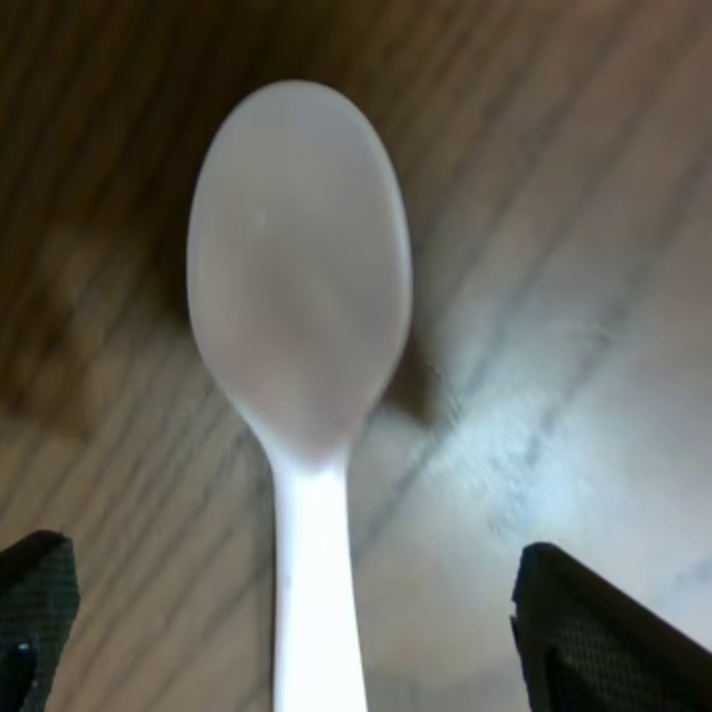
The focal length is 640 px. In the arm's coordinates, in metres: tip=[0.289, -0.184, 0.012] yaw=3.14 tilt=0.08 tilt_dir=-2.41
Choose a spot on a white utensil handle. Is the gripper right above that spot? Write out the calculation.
White utensil handle: pixel (317, 623)
Spot straight below the gripper: (282, 500)
Gap right in the image: about 0.007 m
Gap up in the image: about -0.031 m
Image right, in the arm's axes = (cos(yaw), sin(yaw)) = (cos(3.14), sin(3.14)) = (-1.000, 0.002)
Image up, in the arm's axes = (-sin(yaw), cos(yaw)) = (-0.002, -1.000)
Move = gap right * image right + gap up * image up = 0.007 * (-1.000, 0.002) + (-0.031) * (-0.002, -1.000) = (-0.007, 0.031) m
Goal = tip + move = (0.289, -0.184) + (-0.007, 0.031) = (0.282, -0.153) m
Distance to move = sqrt((-0.007)^2 + 0.031^2) = 0.032 m
Lined up (within 0.02 m)? 0.032 >= 0.02, so no
